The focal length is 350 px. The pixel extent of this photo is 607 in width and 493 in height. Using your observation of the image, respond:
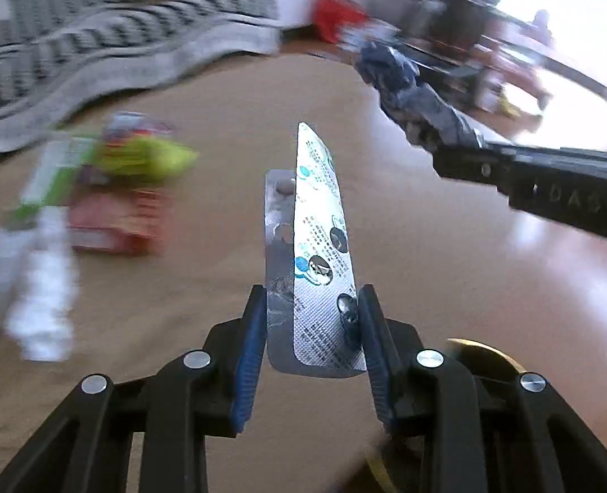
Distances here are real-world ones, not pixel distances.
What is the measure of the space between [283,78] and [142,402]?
53.8 cm

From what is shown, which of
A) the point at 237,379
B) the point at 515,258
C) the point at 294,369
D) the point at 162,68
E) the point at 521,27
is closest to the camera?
the point at 237,379

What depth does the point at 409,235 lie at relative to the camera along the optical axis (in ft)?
0.972

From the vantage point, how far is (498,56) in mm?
1266

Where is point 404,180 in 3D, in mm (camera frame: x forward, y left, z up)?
(346, -105, 67)

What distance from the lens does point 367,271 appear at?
27.0 cm

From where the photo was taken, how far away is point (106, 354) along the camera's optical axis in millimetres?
211

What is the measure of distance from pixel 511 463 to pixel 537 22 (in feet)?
7.004

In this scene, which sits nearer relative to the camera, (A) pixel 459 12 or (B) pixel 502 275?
(B) pixel 502 275

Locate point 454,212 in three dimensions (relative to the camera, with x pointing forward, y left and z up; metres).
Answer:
(0.318, -0.149, 0.031)

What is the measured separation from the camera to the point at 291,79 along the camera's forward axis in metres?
0.509

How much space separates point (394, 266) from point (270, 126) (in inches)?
9.49

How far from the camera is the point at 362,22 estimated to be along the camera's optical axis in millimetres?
1967

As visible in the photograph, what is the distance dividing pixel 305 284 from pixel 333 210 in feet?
0.126

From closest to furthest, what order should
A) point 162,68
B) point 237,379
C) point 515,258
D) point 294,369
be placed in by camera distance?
point 237,379, point 294,369, point 515,258, point 162,68

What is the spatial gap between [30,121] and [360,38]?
210.2cm

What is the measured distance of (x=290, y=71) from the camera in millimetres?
531

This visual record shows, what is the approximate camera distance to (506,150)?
0.474ft

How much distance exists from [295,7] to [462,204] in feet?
6.922

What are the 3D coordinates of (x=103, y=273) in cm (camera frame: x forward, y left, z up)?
(25.6, 16.8, -2.7)

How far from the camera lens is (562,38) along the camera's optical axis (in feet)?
6.307

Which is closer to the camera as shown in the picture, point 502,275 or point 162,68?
point 502,275
